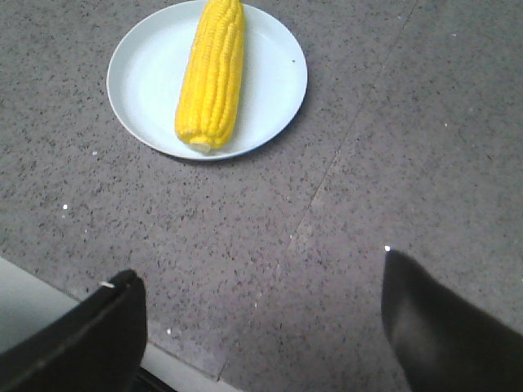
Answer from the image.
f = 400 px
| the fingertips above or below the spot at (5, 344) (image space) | above |
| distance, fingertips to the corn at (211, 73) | 27 cm |
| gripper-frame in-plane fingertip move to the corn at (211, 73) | left 5 cm, up 4 cm |
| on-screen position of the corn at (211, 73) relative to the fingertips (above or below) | above |
